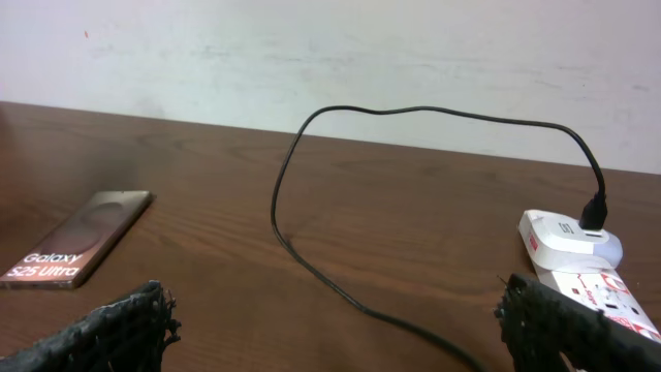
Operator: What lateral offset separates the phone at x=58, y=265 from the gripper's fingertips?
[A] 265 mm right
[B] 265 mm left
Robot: [B] 265 mm left
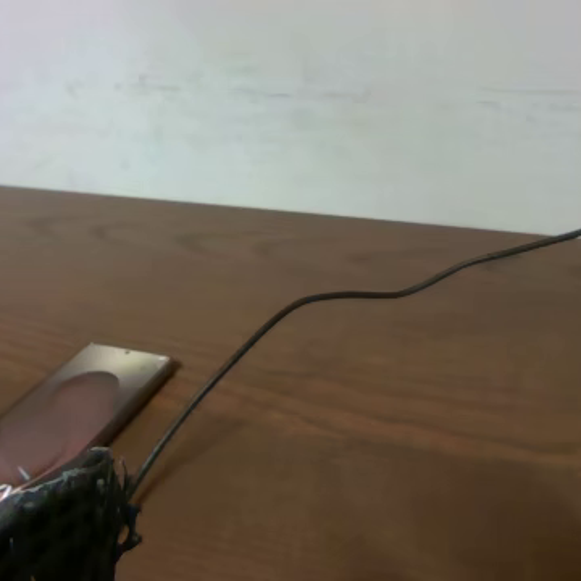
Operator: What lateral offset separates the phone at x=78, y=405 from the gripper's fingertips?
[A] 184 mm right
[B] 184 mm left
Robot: [B] 184 mm left
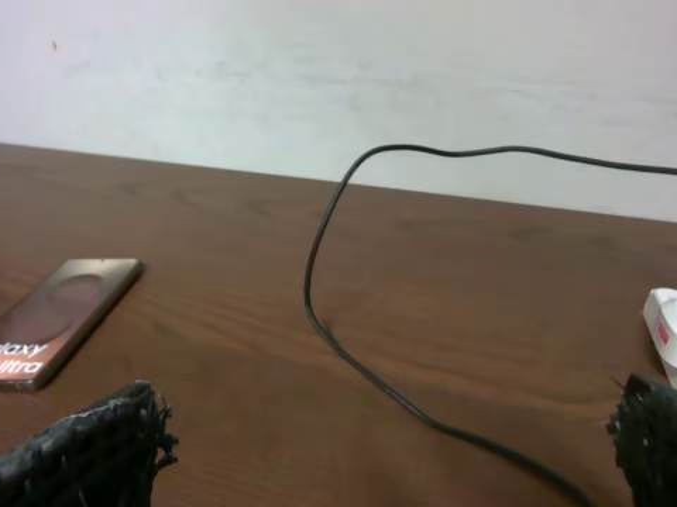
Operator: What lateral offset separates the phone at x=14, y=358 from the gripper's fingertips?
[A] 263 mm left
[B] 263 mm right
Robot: [A] 263 mm left
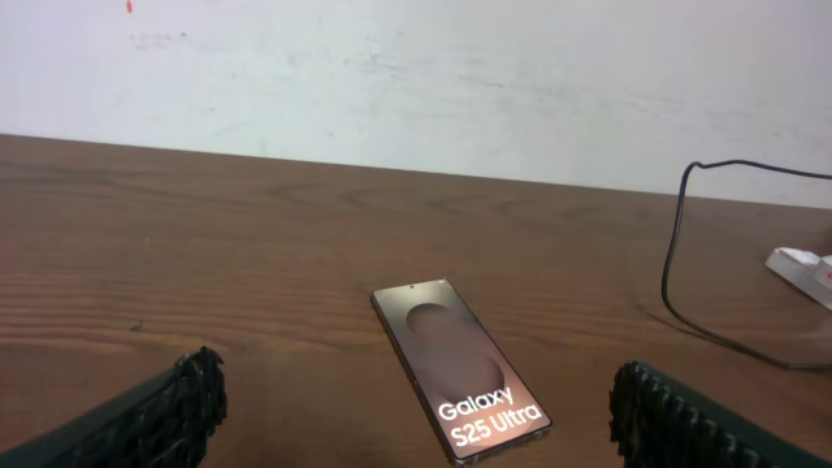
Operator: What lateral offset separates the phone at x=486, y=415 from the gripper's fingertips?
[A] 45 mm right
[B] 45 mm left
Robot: [A] 45 mm right
